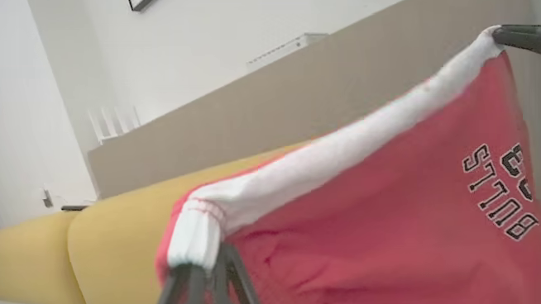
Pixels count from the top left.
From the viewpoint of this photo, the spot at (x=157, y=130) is 4 feet away.
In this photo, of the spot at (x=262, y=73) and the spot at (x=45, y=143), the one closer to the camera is the spot at (x=262, y=73).
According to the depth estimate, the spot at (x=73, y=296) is 4 feet from the camera.
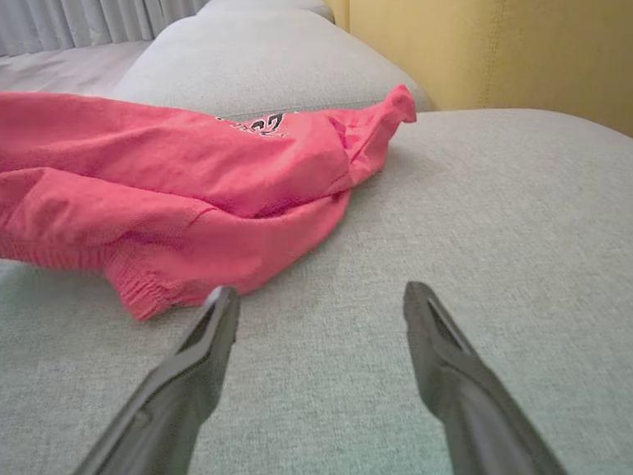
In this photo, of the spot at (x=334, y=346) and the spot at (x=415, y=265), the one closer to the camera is the spot at (x=334, y=346).
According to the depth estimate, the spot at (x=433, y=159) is 1 foot from the camera.
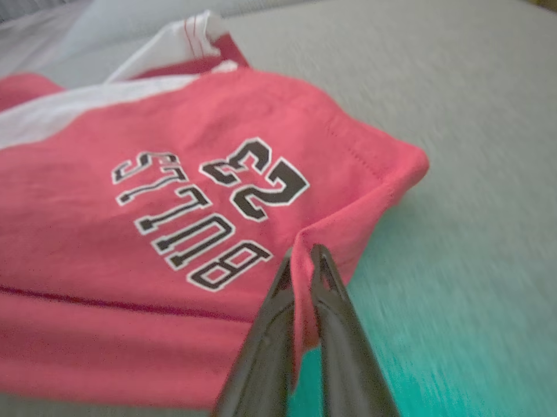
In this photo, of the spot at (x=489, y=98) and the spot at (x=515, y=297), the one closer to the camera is the spot at (x=515, y=297).
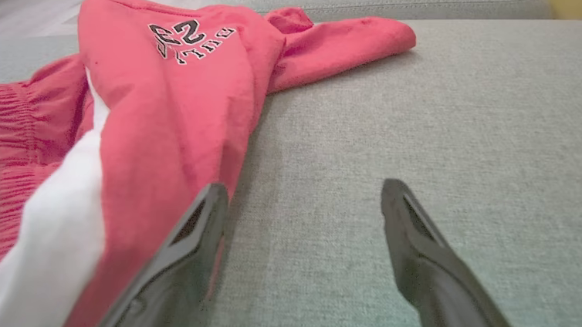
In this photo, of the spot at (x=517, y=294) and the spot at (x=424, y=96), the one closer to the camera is the spot at (x=517, y=294).
